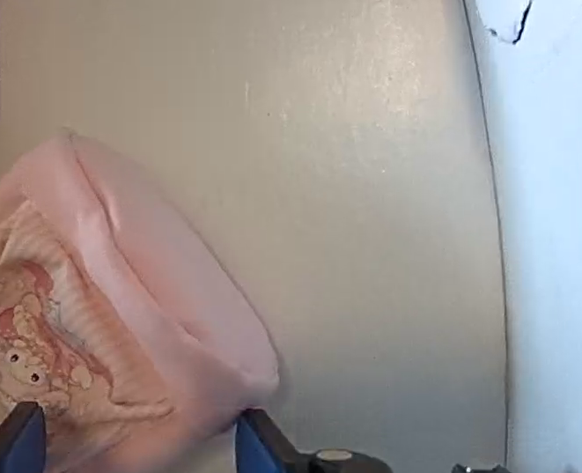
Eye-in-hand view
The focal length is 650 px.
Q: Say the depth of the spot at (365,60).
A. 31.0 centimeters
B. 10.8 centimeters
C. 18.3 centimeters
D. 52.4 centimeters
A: C. 18.3 centimeters
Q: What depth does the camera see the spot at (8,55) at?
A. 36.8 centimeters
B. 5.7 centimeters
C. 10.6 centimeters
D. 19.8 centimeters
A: D. 19.8 centimeters
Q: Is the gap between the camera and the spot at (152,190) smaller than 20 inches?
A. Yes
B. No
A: A. Yes
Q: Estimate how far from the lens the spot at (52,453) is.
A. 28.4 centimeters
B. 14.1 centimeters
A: B. 14.1 centimeters
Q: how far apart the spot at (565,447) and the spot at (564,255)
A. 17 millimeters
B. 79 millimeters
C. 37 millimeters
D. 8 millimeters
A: C. 37 millimeters
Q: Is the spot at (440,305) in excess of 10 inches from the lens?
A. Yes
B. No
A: B. No
